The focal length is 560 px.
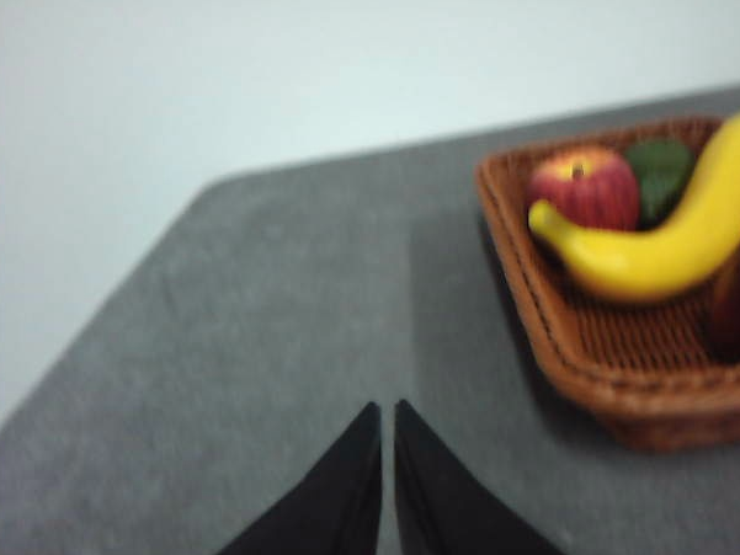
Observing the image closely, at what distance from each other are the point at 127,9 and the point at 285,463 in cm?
60.4

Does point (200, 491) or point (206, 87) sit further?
point (206, 87)

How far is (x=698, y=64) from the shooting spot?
2.169 ft

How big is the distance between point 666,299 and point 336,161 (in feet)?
1.628

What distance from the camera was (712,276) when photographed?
11.93 inches

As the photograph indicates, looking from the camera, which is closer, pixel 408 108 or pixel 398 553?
pixel 398 553

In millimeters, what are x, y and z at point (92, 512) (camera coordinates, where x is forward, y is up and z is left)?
(286, -118, 139)

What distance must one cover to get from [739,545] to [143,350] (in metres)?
0.367

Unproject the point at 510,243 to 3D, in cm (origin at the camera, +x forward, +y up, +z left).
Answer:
(31.0, 1.9, -7.8)

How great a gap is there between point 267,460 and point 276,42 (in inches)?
21.11

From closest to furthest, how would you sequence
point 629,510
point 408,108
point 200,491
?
point 629,510
point 200,491
point 408,108

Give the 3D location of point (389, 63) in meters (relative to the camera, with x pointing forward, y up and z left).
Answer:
(0.674, 0.257, -0.024)

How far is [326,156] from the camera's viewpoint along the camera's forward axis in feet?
2.416

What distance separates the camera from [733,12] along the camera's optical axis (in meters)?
0.629

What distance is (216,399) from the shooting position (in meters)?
0.343

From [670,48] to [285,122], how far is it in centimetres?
47.1

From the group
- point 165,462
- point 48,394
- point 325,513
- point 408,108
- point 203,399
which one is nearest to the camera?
point 325,513

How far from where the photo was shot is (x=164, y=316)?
44.7 centimetres

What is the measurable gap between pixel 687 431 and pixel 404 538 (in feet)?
0.529

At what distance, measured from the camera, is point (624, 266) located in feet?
0.945

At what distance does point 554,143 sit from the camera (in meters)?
0.431

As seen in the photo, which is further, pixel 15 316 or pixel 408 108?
pixel 15 316

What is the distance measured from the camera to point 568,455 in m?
0.254
